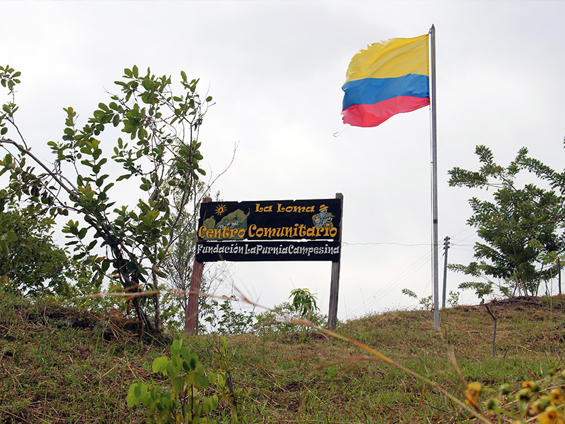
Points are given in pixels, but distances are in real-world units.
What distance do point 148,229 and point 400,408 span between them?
2679 mm

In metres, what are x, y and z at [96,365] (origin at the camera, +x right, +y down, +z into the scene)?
(-1.53, 1.27, 3.89)

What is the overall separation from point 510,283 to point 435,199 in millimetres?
6278

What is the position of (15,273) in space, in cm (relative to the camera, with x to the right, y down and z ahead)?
(-441, 102, 780)

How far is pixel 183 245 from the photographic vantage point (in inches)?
502

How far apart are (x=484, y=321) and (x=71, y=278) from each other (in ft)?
24.2

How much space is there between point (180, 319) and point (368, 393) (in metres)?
5.75

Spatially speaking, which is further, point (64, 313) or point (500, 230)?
point (500, 230)

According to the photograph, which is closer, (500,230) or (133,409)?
(133,409)

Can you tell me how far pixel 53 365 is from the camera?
12.4ft

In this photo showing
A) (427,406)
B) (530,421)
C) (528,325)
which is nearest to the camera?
(530,421)

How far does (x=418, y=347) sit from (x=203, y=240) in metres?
4.40

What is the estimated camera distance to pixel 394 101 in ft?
29.0

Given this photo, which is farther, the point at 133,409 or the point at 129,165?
the point at 129,165

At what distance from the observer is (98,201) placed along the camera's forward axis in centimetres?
436

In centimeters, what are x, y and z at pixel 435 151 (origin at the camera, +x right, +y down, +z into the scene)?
(257, -101, 803)

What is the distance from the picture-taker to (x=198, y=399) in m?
2.62

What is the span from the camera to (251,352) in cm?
485

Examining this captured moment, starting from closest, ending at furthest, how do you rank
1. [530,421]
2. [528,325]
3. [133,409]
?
1. [530,421]
2. [133,409]
3. [528,325]

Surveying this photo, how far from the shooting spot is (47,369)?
12.0ft

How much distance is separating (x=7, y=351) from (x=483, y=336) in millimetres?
6307

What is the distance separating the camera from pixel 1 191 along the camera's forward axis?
188 inches

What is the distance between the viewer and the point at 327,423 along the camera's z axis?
2679 mm
